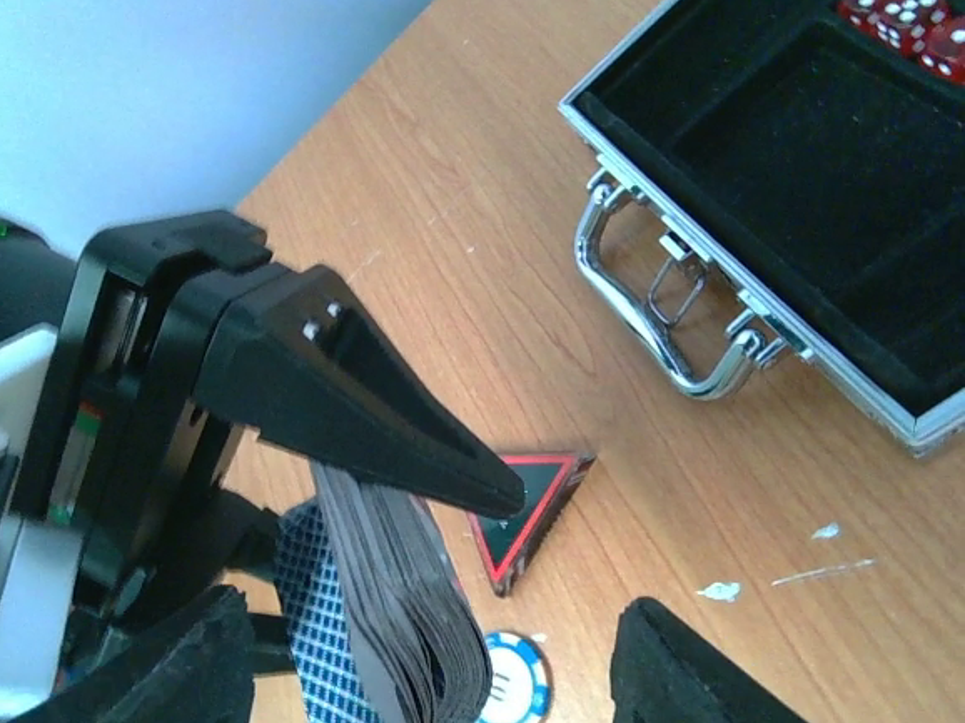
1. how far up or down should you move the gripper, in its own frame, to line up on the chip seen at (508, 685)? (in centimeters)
14.2 cm down
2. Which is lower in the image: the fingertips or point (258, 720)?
point (258, 720)
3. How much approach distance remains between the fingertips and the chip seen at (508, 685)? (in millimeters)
about 101 mm
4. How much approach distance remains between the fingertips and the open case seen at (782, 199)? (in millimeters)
about 184 mm
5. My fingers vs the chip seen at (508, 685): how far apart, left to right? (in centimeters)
2.7 cm right
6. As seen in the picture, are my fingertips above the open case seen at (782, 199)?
no
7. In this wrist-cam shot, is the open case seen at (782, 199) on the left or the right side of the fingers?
right
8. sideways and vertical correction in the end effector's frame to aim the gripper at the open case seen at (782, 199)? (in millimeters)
129 mm right, then 25 mm up
